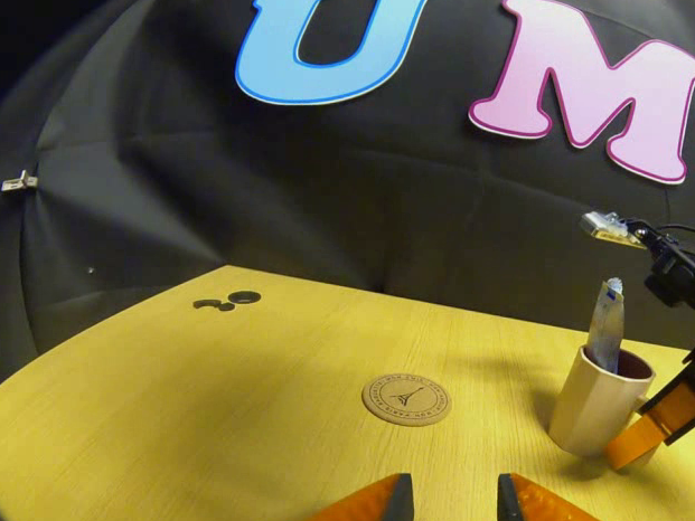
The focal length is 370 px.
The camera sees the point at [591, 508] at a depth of 16.1 centimetres.
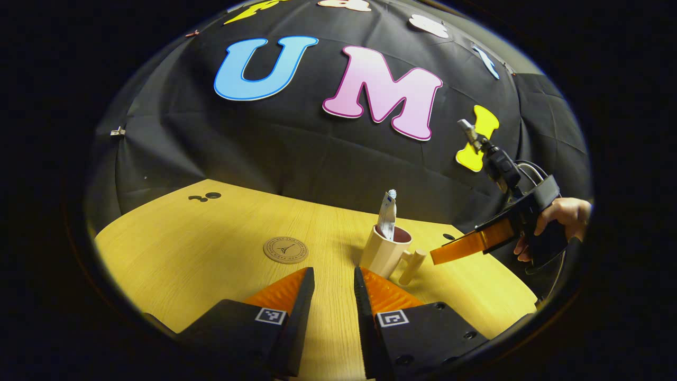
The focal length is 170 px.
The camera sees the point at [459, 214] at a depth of 64.8 centimetres.
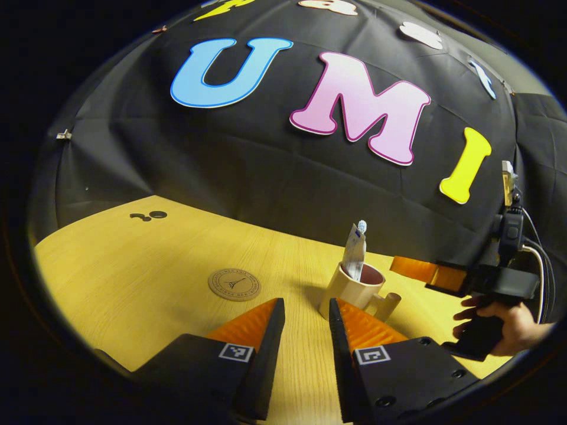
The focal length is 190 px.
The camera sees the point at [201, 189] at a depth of 55.7 centimetres.
